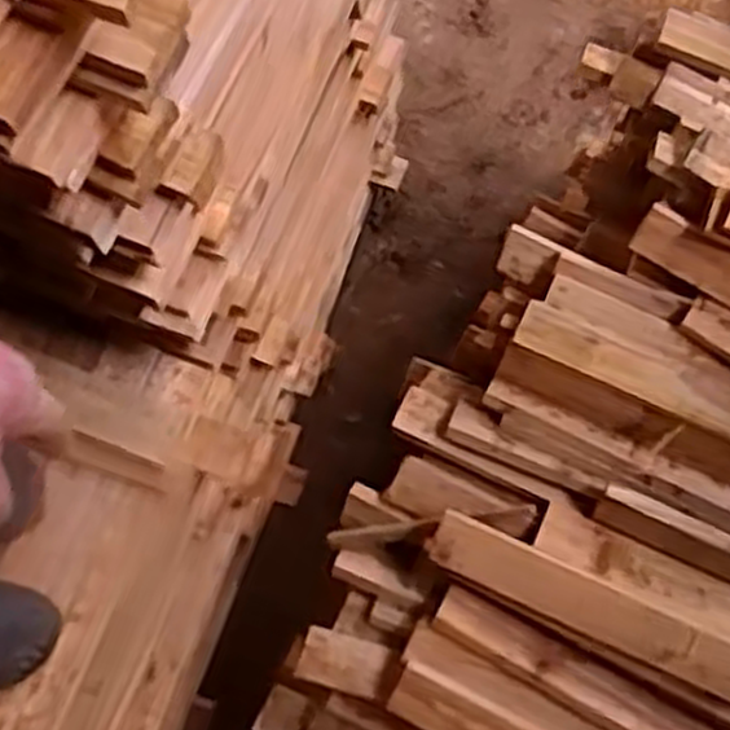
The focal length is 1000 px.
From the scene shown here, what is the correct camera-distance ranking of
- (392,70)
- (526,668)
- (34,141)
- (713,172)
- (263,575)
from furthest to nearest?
(263,575)
(392,70)
(526,668)
(713,172)
(34,141)

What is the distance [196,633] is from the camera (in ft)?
4.446

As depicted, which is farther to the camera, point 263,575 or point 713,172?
point 263,575

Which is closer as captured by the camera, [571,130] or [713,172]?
[713,172]

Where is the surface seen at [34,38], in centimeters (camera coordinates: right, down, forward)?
(-16.6, -16.5, 50.3)

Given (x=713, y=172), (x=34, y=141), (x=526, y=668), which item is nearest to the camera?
(x=34, y=141)

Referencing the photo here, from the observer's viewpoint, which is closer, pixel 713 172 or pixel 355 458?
pixel 713 172

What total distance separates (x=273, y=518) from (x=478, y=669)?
23.45 inches

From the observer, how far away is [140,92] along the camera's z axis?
1.818 ft

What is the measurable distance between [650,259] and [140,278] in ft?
1.750

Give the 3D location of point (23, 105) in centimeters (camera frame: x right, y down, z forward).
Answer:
(-16.8, -12.9, 49.8)

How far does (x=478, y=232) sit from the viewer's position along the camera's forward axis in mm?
1688

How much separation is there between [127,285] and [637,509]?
56.3 centimetres

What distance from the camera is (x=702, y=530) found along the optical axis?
101.3cm

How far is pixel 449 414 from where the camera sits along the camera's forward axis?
3.607 ft

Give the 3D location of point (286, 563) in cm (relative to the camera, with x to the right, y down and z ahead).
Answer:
(-11.3, 29.3, 158.5)

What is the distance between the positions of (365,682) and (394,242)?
82.2 centimetres

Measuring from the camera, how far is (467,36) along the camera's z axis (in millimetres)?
1770

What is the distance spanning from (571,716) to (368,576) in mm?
255

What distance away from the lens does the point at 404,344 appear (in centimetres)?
162.0

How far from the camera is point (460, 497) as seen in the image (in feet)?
3.591

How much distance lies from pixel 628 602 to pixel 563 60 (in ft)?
3.501

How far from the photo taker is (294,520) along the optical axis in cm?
160.7
